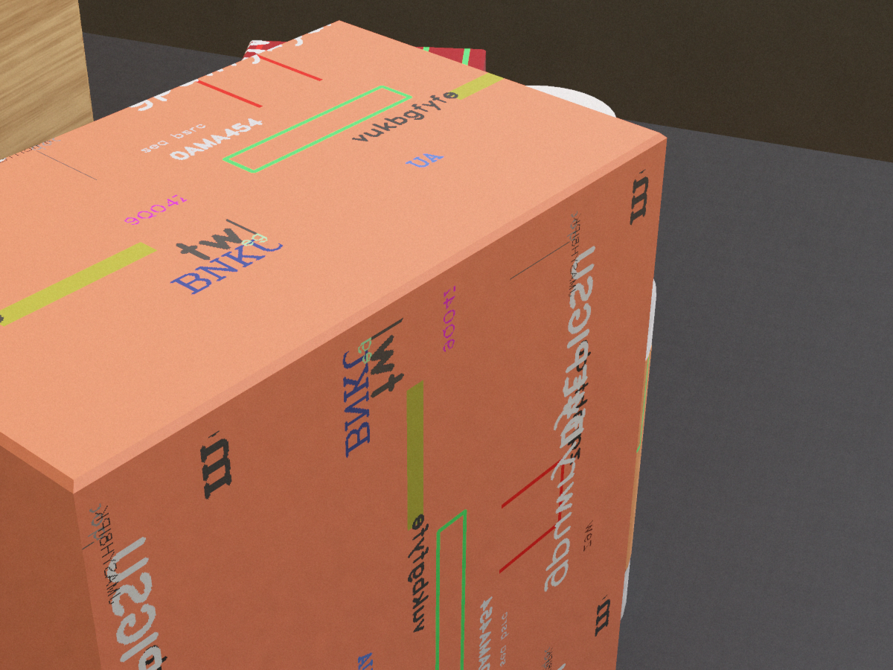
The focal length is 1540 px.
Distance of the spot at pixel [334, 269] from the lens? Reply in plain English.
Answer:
Around 0.181 meters.
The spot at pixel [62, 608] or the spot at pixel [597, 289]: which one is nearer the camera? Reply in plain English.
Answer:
I'd say the spot at pixel [62, 608].
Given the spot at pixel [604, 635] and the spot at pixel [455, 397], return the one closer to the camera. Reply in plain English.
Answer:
That's the spot at pixel [455, 397].
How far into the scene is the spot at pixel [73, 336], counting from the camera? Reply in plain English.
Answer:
Approximately 0.168 meters.
